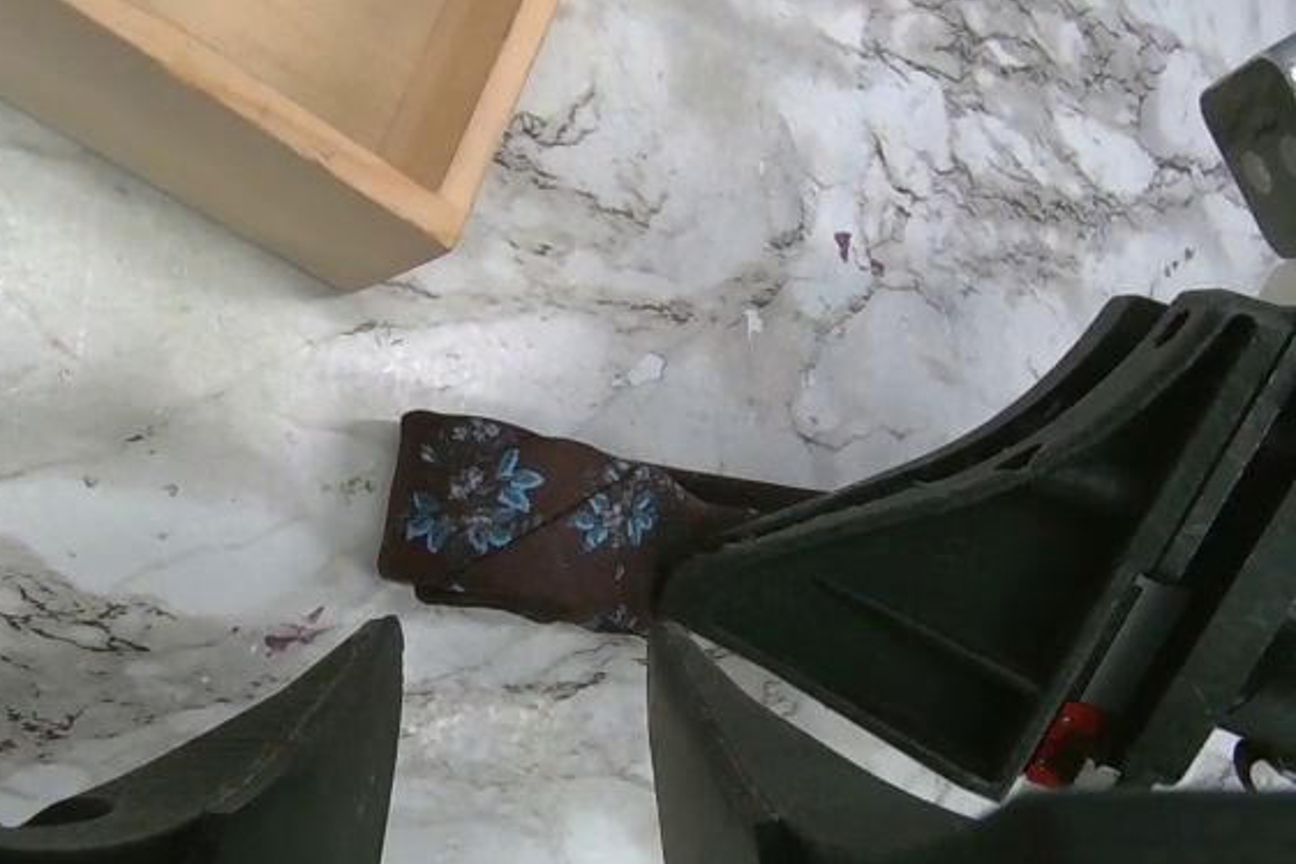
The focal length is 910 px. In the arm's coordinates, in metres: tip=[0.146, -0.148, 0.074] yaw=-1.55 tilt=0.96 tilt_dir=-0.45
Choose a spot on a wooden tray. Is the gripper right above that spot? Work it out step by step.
Wooden tray: pixel (257, 118)
Where the gripper would land: (374, 598)
Gap right in the image ≈ -0.039 m
Gap up in the image ≈ 0.080 m
Image right, in the arm's axes = (cos(yaw), sin(yaw)) = (cos(-1.55), sin(-1.55)) = (0.021, -1.000)
Image up, in the arm's axes = (-sin(yaw), cos(yaw)) = (1.000, 0.021)
Move = gap right × image right + gap up × image up = -0.039 × (0.021, -1.000) + 0.080 × (1.000, 0.021) = (0.079, 0.041) m
Goal = tip + move = (0.146, -0.148) + (0.079, 0.041) = (0.225, -0.107) m
Length of the move = √(0.079² + 0.041²) = 0.089 m
Lined up (within 0.02 m)? 0.089 ≥ 0.02, so no
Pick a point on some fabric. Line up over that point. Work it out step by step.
Fabric: pixel (514, 518)
Where the gripper would land: (374, 598)
Gap right in the image ≈ 0.014 m
Gap up in the image ≈ 0.020 m
Image right, in the arm's axes = (cos(yaw), sin(yaw)) = (cos(-1.55), sin(-1.55)) = (0.021, -1.000)
Image up, in the arm's axes = (-sin(yaw), cos(yaw)) = (1.000, 0.021)
Move = gap right × image right + gap up × image up = 0.014 × (0.021, -1.000) + 0.020 × (1.000, 0.021) = (0.020, -0.014) m
Goal = tip + move = (0.146, -0.148) + (0.020, -0.014) = (0.166, -0.162) m
Length of the move = √(0.020² + (-0.014)²) = 0.024 m
Lined up to begin with (within 0.02 m)? 0.024 ≥ 0.02, so no
